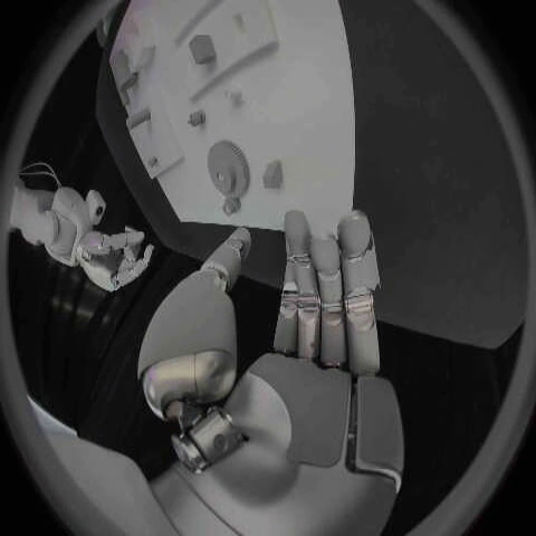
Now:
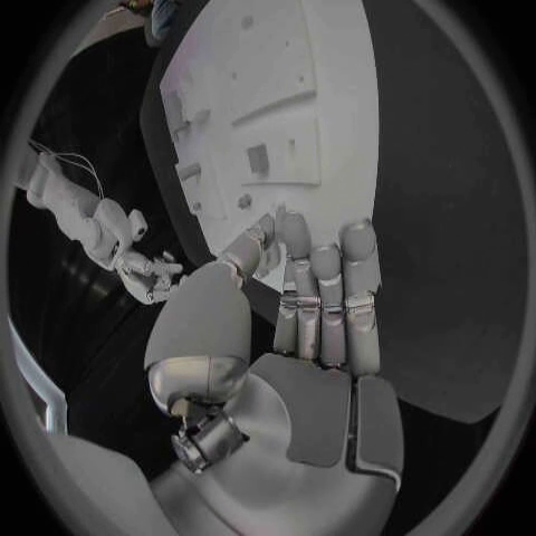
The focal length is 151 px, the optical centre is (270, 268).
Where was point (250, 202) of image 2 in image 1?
[205, 120]
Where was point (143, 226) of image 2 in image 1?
[101, 204]
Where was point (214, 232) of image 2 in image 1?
[177, 188]
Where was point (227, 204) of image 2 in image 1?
[182, 141]
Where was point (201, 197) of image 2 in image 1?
[156, 148]
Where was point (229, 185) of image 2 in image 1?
[181, 115]
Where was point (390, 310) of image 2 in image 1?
[399, 201]
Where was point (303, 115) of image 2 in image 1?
out of view
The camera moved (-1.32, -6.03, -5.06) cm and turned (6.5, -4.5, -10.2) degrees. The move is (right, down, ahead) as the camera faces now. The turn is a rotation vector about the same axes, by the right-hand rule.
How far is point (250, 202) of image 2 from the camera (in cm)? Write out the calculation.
Match in image 1: (205, 120)
Lens distortion: too large to triangulate
Estimated depth ≈ 21.0 cm
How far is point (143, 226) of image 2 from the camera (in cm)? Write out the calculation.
Match in image 1: (101, 204)
Lens distortion: too large to triangulate
Estimated depth ≈ 26.3 cm
